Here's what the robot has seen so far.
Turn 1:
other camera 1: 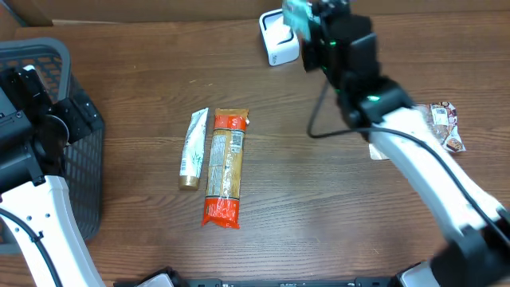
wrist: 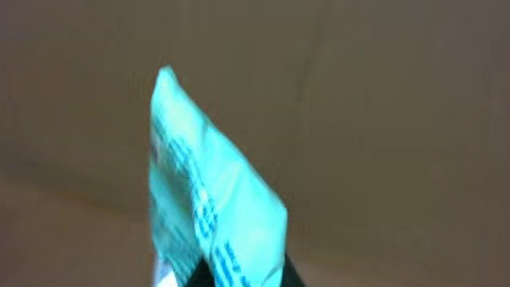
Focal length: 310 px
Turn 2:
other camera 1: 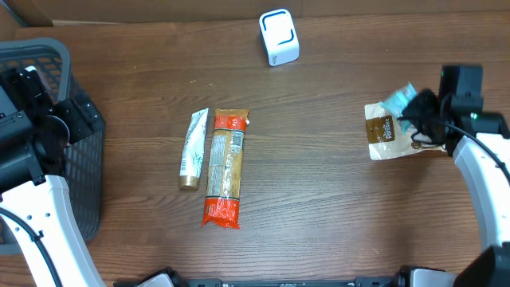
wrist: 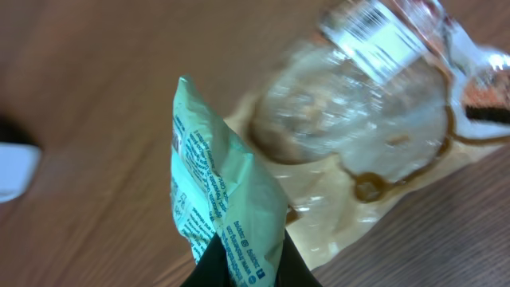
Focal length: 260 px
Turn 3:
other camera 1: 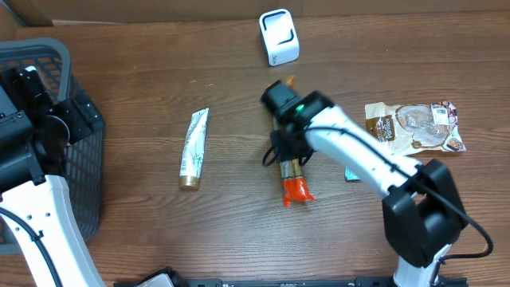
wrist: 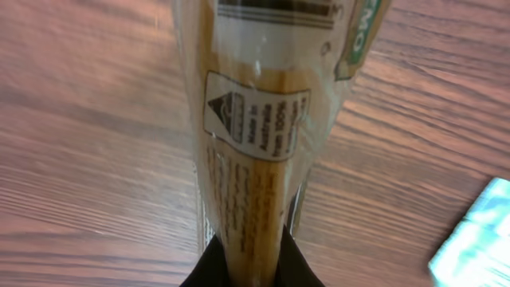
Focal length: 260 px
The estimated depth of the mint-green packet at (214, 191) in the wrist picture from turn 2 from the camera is 8.5 centimeters.
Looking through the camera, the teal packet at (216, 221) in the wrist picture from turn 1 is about 7.8 centimeters away.
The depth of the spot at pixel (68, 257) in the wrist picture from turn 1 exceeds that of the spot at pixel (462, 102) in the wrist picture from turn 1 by 8.0 centimeters.
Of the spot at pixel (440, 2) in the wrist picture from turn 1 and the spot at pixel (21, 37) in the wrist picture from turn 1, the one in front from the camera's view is the spot at pixel (440, 2) in the wrist picture from turn 1.
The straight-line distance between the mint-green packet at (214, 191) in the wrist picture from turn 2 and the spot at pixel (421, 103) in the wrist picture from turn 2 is 17.1 centimeters.
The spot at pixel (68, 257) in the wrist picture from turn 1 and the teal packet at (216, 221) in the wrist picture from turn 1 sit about 43.8 centimeters from each other.
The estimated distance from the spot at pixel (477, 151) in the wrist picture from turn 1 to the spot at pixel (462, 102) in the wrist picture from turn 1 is 7.4 centimeters.
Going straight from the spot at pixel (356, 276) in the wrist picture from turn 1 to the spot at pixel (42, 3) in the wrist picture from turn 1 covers 55.6 centimeters.
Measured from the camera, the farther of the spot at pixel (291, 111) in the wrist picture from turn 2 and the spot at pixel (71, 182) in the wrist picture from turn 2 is the spot at pixel (71, 182) in the wrist picture from turn 2.
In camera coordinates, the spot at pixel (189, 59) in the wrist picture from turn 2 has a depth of 26.6 centimeters.
